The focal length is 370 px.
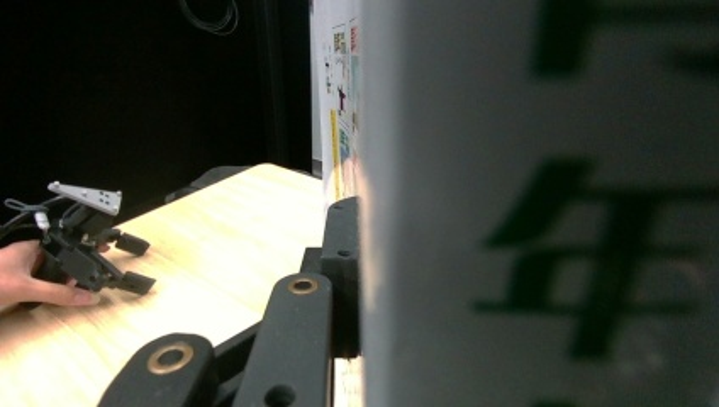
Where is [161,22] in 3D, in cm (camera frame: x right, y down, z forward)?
(-75.2, -69.9, 140.3)

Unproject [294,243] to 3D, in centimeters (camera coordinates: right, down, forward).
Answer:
(-10.0, 6.1, 58.0)

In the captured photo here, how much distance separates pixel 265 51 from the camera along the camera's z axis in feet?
5.376

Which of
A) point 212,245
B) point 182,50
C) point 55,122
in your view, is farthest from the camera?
point 182,50

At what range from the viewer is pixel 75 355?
15.67 inches

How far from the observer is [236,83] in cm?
174.5

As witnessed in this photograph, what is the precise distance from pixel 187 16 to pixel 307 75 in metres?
0.529

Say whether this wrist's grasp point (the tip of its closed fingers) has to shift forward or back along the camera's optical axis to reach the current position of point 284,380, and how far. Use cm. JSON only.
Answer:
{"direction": "back", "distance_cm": 5.3}

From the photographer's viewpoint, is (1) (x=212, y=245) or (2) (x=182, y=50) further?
(2) (x=182, y=50)

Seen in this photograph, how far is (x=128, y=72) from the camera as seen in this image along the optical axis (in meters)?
1.374

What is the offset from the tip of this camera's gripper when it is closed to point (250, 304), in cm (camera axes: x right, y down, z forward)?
(-14.5, 11.9, 35.4)

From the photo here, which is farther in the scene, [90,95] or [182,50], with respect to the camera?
[182,50]

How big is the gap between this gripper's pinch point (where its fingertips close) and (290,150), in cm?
182.5

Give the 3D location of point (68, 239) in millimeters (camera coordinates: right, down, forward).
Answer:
(-336, 41, 425)

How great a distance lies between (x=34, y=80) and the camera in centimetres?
116.3

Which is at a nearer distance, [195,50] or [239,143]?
[195,50]

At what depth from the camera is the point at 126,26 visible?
4.302ft

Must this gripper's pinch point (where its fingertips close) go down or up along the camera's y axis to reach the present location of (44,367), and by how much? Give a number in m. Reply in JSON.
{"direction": "down", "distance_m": 0.163}

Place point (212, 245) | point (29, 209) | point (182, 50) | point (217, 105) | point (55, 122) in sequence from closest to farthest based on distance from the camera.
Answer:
1. point (29, 209)
2. point (212, 245)
3. point (55, 122)
4. point (182, 50)
5. point (217, 105)

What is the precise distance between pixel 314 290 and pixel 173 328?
16.79 inches

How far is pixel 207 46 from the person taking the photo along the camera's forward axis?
5.170 feet

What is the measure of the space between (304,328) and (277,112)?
5.846 ft

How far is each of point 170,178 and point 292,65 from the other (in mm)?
772

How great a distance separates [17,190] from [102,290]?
1.119 meters

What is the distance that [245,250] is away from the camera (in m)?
0.562

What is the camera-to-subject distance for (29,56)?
44.64 inches

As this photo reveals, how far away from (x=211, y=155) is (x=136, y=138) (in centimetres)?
37.0
